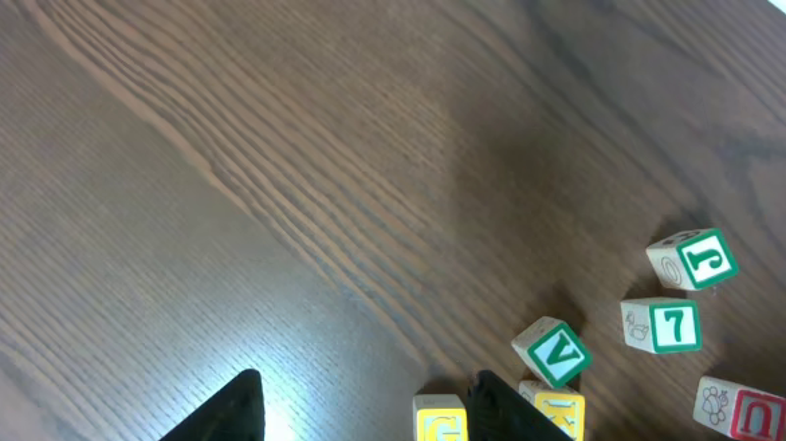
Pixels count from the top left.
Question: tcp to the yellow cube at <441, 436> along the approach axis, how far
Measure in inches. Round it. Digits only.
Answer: 4

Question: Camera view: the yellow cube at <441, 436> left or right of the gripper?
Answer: right

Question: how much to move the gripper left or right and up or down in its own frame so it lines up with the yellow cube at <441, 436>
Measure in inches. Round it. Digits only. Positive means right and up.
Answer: 2, -6

